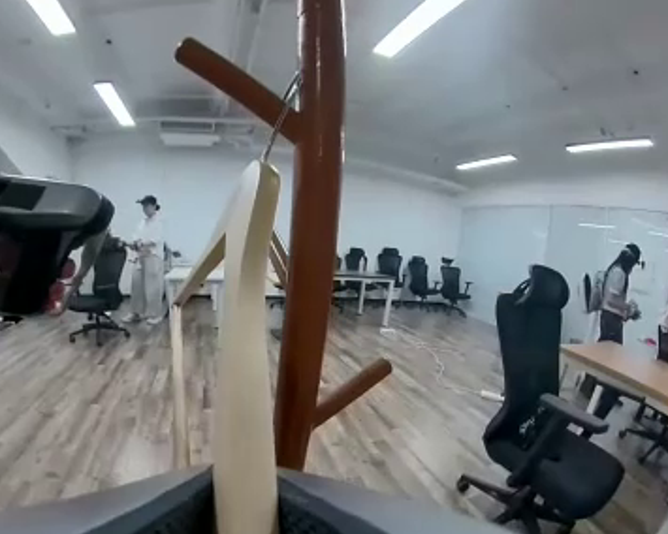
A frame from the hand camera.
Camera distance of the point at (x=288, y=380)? roughly 18.4 cm
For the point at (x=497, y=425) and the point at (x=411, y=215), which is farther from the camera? the point at (x=411, y=215)
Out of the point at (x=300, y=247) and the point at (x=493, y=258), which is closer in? the point at (x=300, y=247)
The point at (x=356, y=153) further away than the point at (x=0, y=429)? yep
